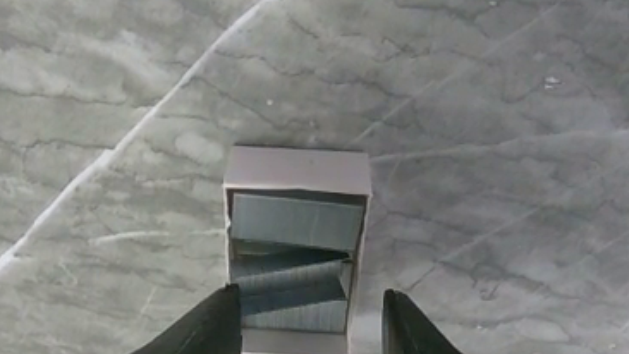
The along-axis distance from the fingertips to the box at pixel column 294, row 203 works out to 0.009 metres.
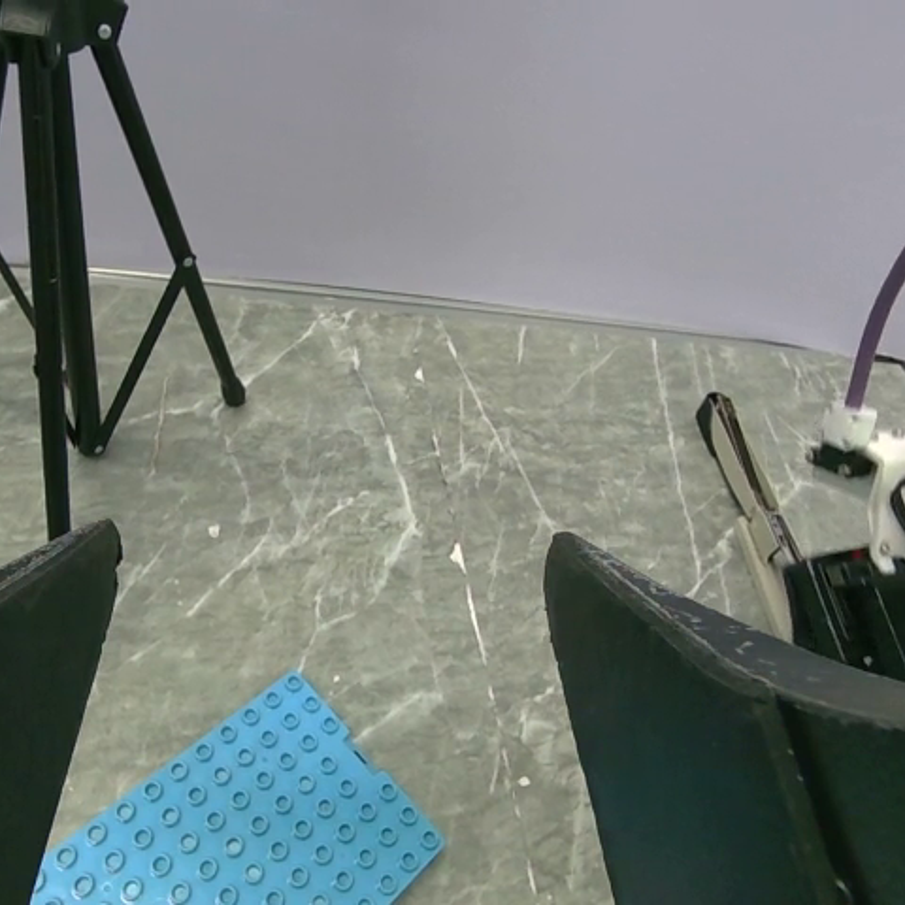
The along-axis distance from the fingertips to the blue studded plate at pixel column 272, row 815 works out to 0.018 metres.
